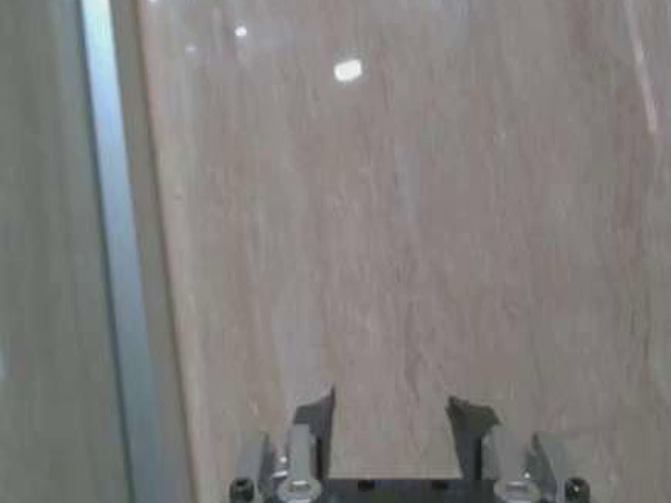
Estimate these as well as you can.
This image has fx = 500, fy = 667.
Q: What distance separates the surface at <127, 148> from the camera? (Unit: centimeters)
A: 38.7 centimeters
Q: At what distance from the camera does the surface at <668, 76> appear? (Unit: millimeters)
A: 376 millimeters
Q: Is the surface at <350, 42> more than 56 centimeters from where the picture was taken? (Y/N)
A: N
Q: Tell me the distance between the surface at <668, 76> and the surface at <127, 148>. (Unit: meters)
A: 0.423 meters
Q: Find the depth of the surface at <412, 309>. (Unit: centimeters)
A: 36.5 centimeters
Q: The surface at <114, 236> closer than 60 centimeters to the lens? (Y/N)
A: Y
